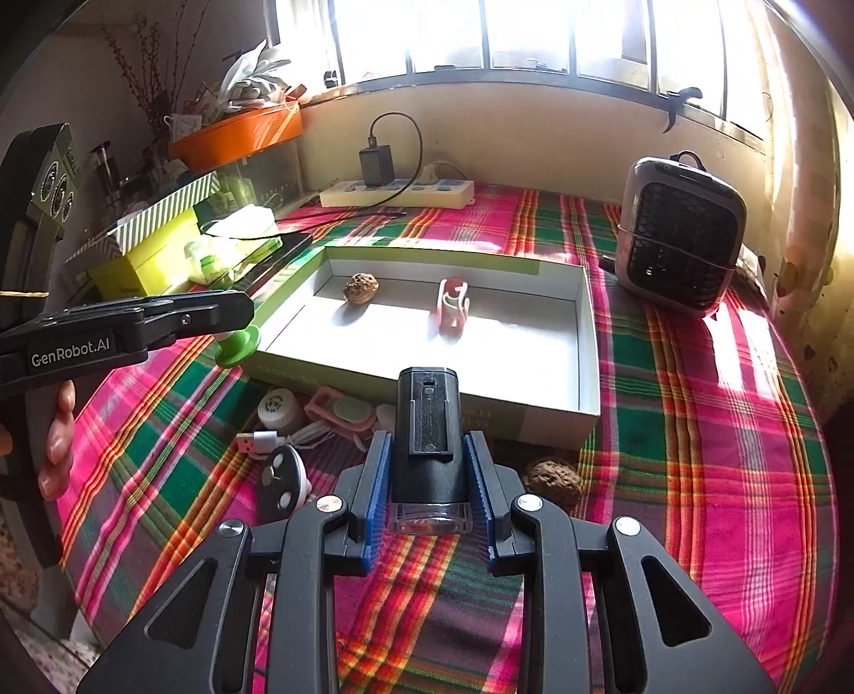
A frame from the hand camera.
### If the camera's view of one object were obstructed by the other after lining them up, which would be getting obstructed, the black bike light located at <428, 463> or the pink clip located at <452, 307>?
The pink clip

### If the arm on the image's right takes whichever of the two is further right, which does it take, the black bike light located at <428, 463> or the small heater located at <680, 235>?
The small heater

### A robot reported the black bike light located at <428, 463> as the more distant object compared with the walnut located at <363, 285>. Was that report accurate?
No

### If the small heater located at <680, 235> were packed so it is in the same image column as the black bike light located at <428, 463>, would that mean pushing it right?
No

